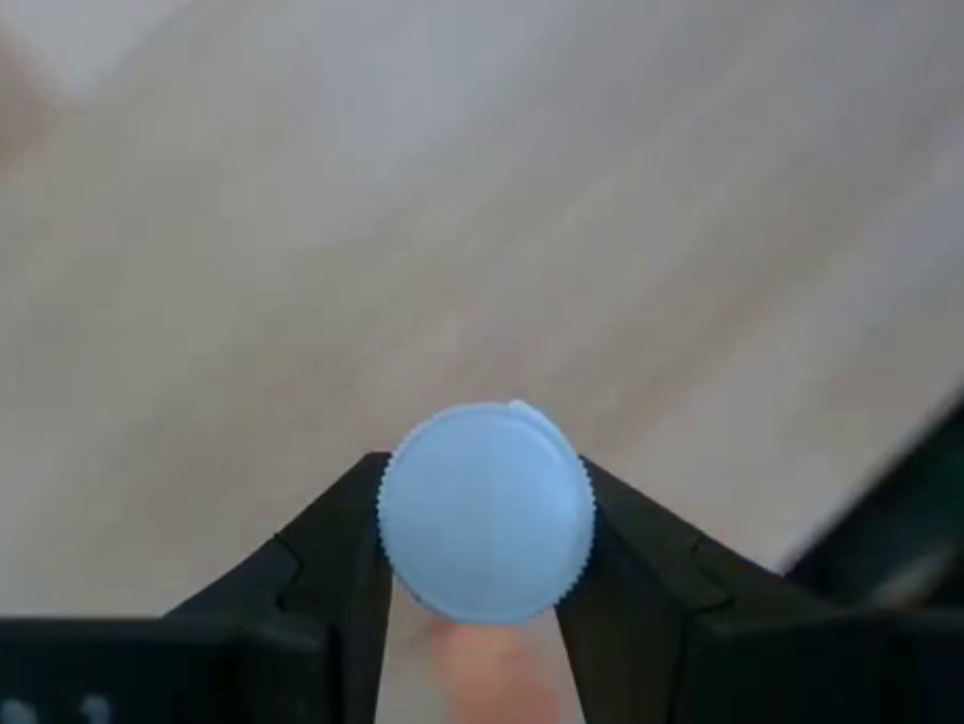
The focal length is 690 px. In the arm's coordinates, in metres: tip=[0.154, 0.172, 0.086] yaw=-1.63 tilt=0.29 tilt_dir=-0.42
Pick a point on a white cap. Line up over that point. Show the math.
White cap: at (486, 511)
Going straight down, the gripper lands at: (465, 483)
Offset right in the picture: about -0.004 m
Offset up in the picture: about 0.005 m, after correcting for the viewing angle (in raw pixels, the point is below the landing spot)
Picture right, in the arm's axes = (cos(yaw), sin(yaw)) = (cos(-1.63), sin(-1.63)) = (-0.059, -0.998)
Picture up, in the arm's axes = (-sin(yaw), cos(yaw)) = (0.998, -0.059)
Move = offset right * picture right + offset up * picture up = -0.004 * (-0.059, -0.998) + 0.005 * (0.998, -0.059) = (0.005, 0.004) m
New position = tip + move = (0.154, 0.172) + (0.005, 0.004) = (0.159, 0.176) m
Length of the move = sqrt(0.005^2 + 0.004^2) = 0.006 m
Lined up to begin with (within 0.02 m)? 0.006 < 0.02, so yes
